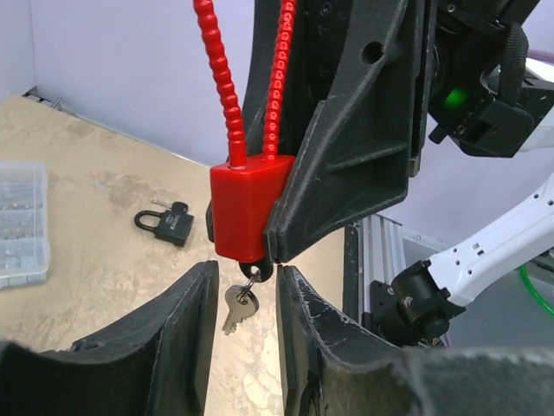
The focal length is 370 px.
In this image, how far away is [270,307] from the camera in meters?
0.566

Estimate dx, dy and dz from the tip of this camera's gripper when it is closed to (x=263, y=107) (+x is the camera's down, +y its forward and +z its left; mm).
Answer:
(-66, 5, -6)

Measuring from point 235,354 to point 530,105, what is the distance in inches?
16.55

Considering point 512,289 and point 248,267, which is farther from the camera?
point 512,289

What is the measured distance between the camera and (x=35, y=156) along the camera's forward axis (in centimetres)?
61.3

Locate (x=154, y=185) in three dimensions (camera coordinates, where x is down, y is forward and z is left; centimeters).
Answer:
(-4.1, 66.6, 22.1)

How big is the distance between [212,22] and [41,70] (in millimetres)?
824

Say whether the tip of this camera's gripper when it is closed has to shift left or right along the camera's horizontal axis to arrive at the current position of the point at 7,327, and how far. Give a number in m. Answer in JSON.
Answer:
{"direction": "left", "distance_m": 0.299}

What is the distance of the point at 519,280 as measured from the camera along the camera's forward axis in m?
0.824

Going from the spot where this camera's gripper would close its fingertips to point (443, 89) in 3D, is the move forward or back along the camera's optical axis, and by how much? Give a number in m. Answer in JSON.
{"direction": "forward", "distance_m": 0.112}

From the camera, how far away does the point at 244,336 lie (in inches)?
20.31

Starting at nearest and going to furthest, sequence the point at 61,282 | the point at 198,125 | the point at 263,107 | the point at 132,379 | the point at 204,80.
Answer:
the point at 132,379 < the point at 263,107 < the point at 61,282 < the point at 204,80 < the point at 198,125

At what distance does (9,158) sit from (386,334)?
2.172 feet

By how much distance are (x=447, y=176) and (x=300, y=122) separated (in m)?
0.652

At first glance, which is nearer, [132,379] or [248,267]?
[132,379]

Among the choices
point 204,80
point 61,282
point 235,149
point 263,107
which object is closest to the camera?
point 235,149

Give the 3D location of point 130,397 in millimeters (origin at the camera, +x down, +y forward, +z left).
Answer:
(32, 62, 25)

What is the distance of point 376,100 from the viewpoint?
16.1 centimetres

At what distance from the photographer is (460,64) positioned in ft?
0.808

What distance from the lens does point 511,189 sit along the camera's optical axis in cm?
73.3

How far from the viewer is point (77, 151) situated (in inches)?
25.85

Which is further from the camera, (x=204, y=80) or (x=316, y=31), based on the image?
(x=204, y=80)

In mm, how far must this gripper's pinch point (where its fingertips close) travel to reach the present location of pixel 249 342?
398

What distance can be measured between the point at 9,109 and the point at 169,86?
29.7 centimetres

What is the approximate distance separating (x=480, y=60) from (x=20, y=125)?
28.55 inches

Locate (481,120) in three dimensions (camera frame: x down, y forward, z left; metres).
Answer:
(-0.058, 0.248, -0.134)

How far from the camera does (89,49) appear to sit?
699 mm
